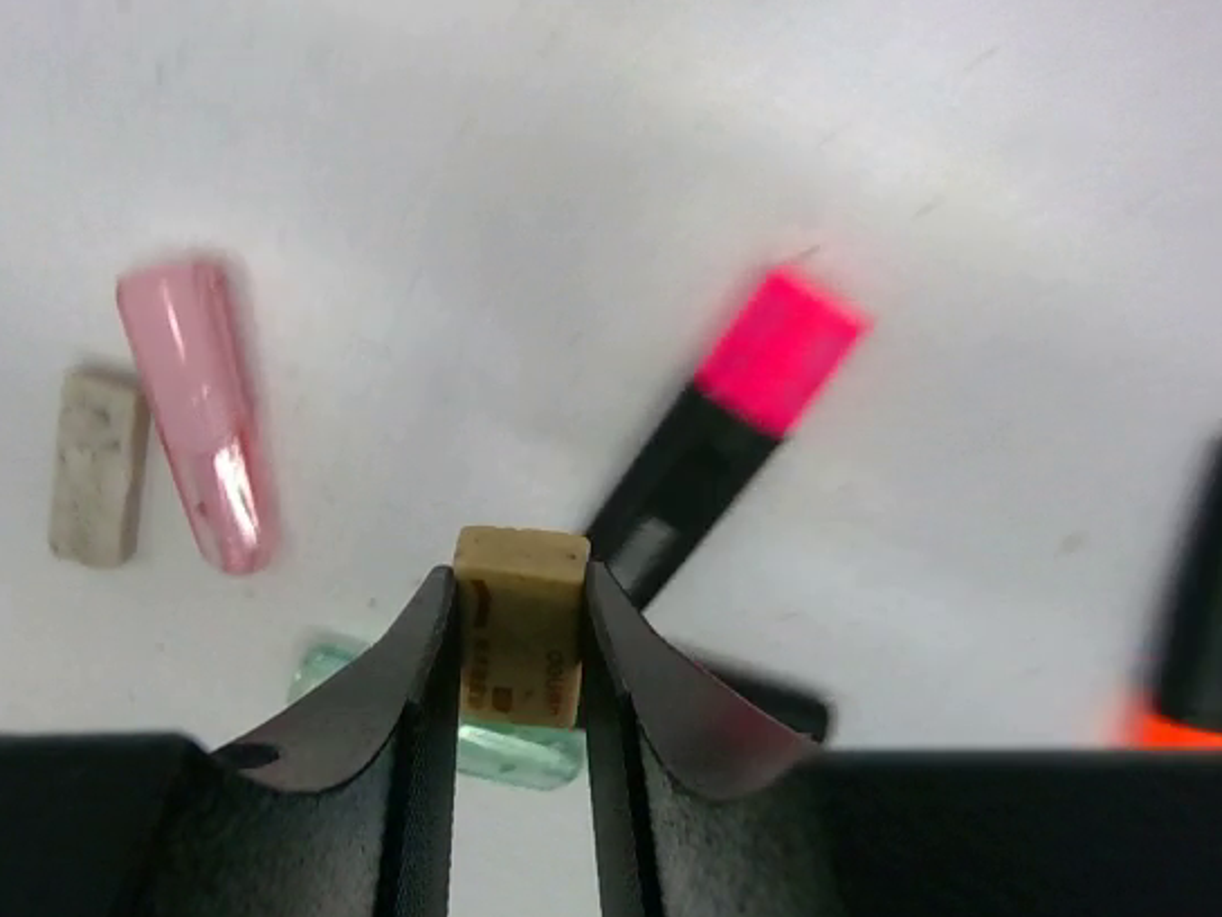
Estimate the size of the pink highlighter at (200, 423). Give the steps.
Physical size ≈ 8.5 cm
Opposite edges: (166, 263), (234, 575)
Size in the image = sqrt((234 - 166)^2 + (575 - 263)^2) = 319 px
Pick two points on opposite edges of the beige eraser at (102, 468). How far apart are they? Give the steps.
Physical size ≈ 2.3 cm
Opposite edges: (56, 464), (143, 473)
Size in the image = sqrt((143 - 56)^2 + (473 - 464)^2) = 87 px
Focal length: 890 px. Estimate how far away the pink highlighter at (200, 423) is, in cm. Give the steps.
Depth = focal length * physical size / size in the image = 890 * 8.5 / 319 = 23.7 cm
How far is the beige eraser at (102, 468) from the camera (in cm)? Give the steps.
Depth = focal length * physical size / size in the image = 890 * 2.3 / 87 = 23.5 cm
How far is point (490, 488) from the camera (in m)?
0.24
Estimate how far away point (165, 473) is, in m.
0.25
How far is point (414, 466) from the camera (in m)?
0.24
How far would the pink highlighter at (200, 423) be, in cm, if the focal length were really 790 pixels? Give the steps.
Depth = focal length * physical size / size in the image = 790 * 8.5 / 319 = 21.1 cm
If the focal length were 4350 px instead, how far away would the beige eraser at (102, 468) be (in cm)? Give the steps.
Depth = focal length * physical size / size in the image = 4350 * 2.3 / 87 = 115.0 cm
